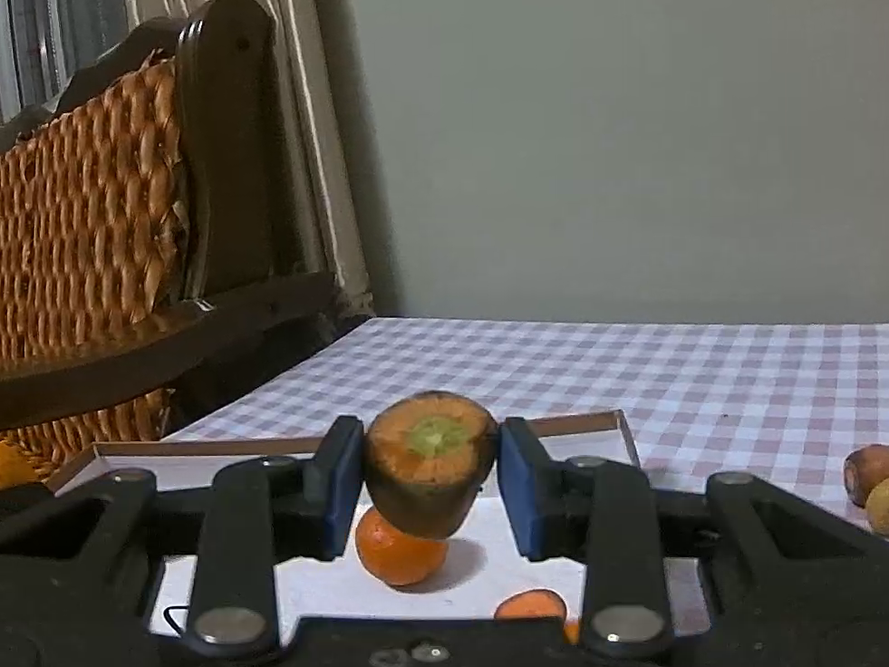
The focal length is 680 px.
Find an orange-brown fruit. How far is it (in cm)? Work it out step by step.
Pixel: (435, 444)
Edge pixels: (392, 522), (455, 394)
Span in pixels = √((455 − 392)² + (522 − 394)²) = 143 px
Actual span ≈ 3.0 cm
Distance = focal length × actual span ÷ span in pixels = 680 × 3.0 ÷ 143 = 14.3 cm
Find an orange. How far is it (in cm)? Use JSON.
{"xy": [400, 559], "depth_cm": 27.2}
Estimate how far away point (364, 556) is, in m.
0.279
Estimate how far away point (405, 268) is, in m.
0.777
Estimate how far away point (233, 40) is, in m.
0.689
